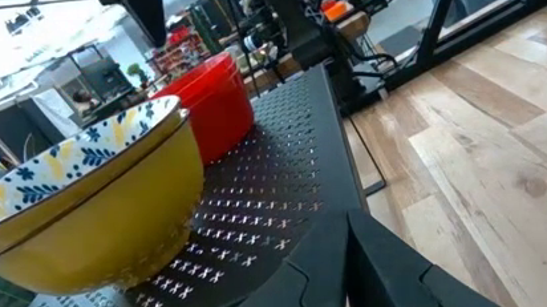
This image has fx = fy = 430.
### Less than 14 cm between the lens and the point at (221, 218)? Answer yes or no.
no

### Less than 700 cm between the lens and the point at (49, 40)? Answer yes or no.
yes

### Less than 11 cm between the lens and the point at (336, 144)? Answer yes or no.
no

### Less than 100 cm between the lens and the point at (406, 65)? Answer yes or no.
yes

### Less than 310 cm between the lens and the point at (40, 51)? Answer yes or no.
no

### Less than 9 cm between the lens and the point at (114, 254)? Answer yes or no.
no

